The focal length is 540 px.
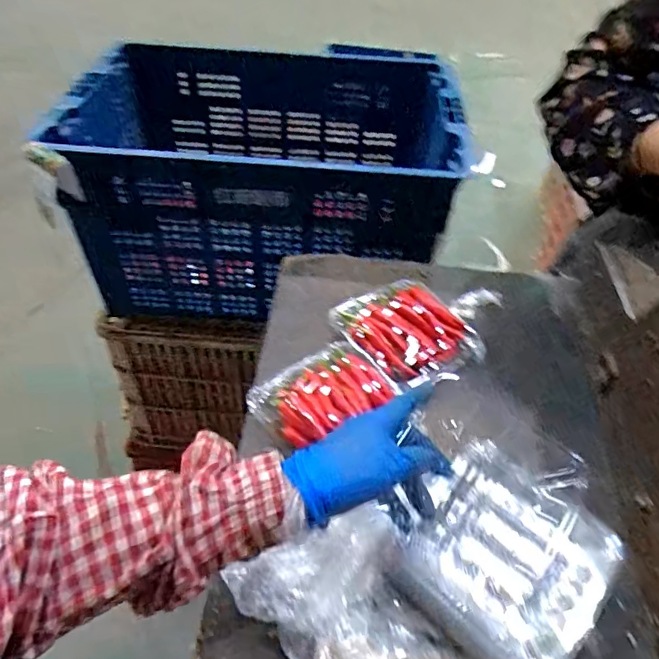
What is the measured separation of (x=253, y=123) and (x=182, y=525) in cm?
98.9

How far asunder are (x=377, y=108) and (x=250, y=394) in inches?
29.26

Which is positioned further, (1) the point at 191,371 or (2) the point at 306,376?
(1) the point at 191,371

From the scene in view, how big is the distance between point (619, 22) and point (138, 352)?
0.833 metres

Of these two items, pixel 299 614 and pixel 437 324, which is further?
pixel 437 324

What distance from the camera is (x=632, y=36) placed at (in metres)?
0.576

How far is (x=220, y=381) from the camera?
3.230ft

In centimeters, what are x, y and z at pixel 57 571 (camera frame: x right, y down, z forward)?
(-14.6, 13.0, 29.1)

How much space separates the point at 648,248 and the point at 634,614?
0.424 metres

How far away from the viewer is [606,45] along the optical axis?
0.594m

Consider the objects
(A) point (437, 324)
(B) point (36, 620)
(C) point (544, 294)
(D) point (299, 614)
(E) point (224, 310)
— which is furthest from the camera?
(E) point (224, 310)

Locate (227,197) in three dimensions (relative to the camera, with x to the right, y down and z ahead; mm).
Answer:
(-140, -182, 746)

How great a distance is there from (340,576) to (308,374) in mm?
197

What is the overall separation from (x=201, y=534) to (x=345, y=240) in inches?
22.09

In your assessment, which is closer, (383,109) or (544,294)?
(544,294)

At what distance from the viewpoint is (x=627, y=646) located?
0.410 metres

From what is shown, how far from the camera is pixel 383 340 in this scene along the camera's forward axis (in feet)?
1.931

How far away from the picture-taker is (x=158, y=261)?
86.8 cm

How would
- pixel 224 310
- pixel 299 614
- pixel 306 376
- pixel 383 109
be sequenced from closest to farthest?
pixel 299 614 < pixel 306 376 < pixel 224 310 < pixel 383 109

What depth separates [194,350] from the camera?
0.933m

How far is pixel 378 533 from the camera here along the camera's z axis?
430 mm

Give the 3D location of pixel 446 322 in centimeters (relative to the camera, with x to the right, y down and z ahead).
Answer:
(13.6, -0.8, 63.0)

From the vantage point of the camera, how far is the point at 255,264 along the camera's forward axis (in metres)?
0.861
